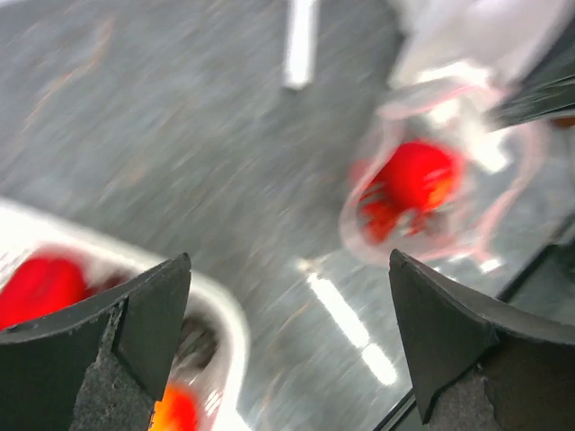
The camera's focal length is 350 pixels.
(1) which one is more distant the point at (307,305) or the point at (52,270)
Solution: the point at (307,305)
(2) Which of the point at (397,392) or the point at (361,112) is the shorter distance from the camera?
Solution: the point at (397,392)
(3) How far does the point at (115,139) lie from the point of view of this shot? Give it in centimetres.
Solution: 43.1 cm
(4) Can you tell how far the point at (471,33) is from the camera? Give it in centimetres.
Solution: 37.5 cm
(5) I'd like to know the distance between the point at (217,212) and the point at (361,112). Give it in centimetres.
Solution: 27.0 cm
